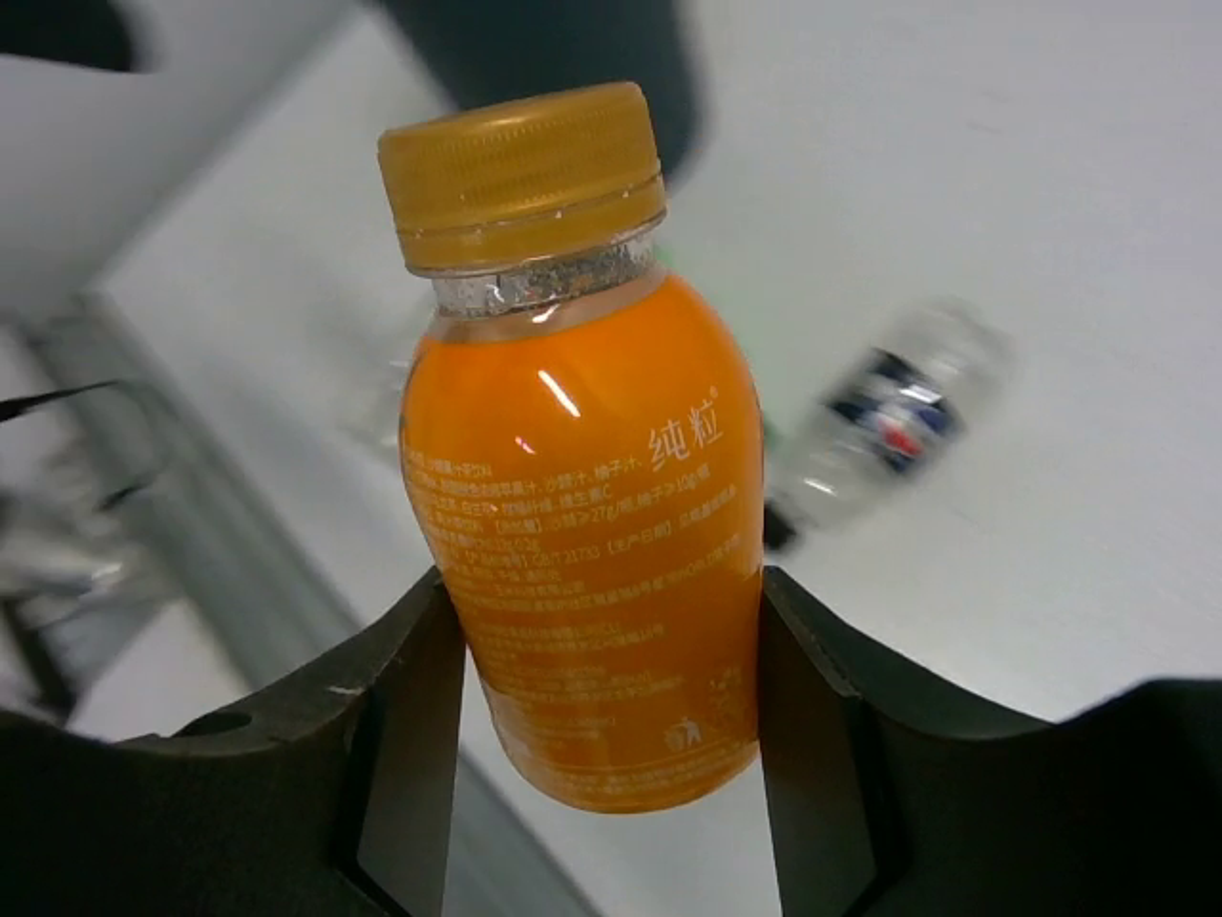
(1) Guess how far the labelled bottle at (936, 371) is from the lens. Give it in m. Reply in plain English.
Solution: Depth: 0.357 meters.
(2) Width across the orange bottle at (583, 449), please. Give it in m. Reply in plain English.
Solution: Maybe 0.055 meters.
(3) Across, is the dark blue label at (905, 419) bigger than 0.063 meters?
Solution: no
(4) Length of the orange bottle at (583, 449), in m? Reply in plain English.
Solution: I'd put the orange bottle at (583, 449) at 0.108 meters.
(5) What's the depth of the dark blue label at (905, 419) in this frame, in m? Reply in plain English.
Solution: Its depth is about 0.357 meters.
